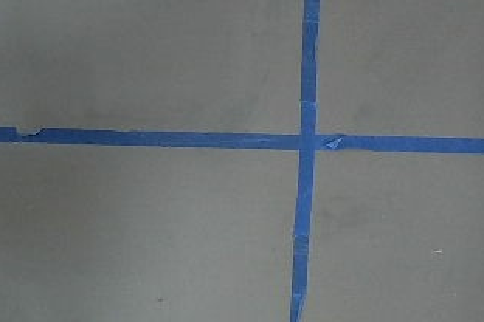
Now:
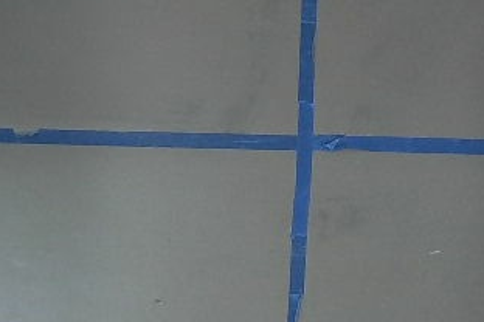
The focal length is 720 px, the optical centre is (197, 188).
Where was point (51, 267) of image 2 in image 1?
[54, 266]
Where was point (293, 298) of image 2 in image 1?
[296, 297]
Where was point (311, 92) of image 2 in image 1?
[313, 91]
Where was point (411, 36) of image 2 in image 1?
[414, 35]
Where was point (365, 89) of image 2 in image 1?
[367, 88]
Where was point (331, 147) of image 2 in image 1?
[333, 147]
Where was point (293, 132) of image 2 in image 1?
[296, 131]
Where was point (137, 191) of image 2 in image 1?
[139, 190]
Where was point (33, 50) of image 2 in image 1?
[35, 49]
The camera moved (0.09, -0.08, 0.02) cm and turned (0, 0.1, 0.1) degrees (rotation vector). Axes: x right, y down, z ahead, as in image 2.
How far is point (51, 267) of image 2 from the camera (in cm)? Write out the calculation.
In image 1: (54, 266)
Lens distortion: small
With the camera's turn undone = (54, 266) rotated by (0, -0.1, -0.1) degrees = (53, 266)
Disparity in x = 53 − 51 = 2 px, too small to triangulate
Estimated depth ≈ 47.9 cm
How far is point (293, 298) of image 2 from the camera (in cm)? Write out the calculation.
In image 1: (296, 297)
Lens distortion: small
With the camera's turn undone = (296, 297) rotated by (0, -0.1, -0.1) degrees = (295, 297)
Disparity in x = 295 − 293 = 2 px, too small to triangulate
Estimated depth ≈ 47.7 cm
